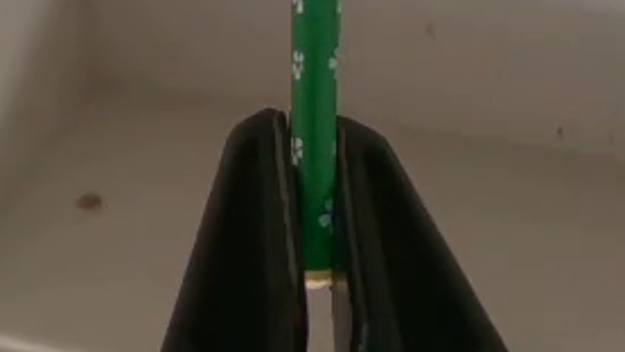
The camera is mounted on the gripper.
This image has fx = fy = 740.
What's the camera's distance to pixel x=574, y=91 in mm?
Pixel x=574, y=91 sits about 282 mm away.
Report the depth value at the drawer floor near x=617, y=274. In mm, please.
The drawer floor near x=617, y=274 sits about 246 mm away.
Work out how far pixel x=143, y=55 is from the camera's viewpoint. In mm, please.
Pixel x=143, y=55 sits about 292 mm away.
